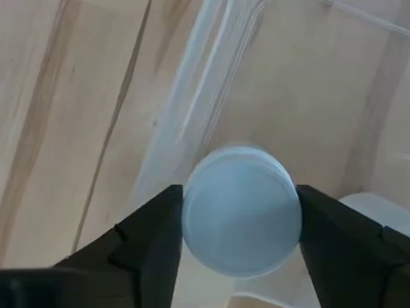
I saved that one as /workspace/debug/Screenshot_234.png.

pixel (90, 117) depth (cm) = 17
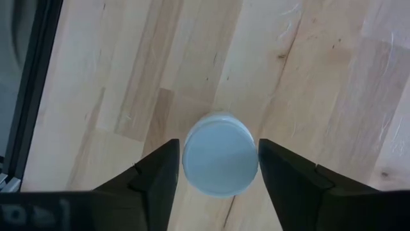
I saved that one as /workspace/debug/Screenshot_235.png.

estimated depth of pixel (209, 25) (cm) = 16
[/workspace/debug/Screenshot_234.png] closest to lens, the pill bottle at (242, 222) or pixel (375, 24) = pill bottle at (242, 222)
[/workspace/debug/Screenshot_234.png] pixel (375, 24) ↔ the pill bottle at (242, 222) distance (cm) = 13
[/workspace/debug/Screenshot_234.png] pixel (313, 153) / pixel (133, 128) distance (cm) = 9
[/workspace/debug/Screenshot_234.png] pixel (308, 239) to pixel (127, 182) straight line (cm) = 11
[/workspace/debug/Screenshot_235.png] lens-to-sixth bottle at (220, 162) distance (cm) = 10
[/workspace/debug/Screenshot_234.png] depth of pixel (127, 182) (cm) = 18
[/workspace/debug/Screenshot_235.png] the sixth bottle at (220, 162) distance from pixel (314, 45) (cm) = 12
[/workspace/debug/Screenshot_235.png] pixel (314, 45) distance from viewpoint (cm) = 16
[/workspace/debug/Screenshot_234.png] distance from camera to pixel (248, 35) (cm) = 17
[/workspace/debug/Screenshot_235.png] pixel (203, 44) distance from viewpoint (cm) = 16
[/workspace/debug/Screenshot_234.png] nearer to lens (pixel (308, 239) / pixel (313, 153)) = pixel (308, 239)
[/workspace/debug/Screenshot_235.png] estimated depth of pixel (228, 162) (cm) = 10
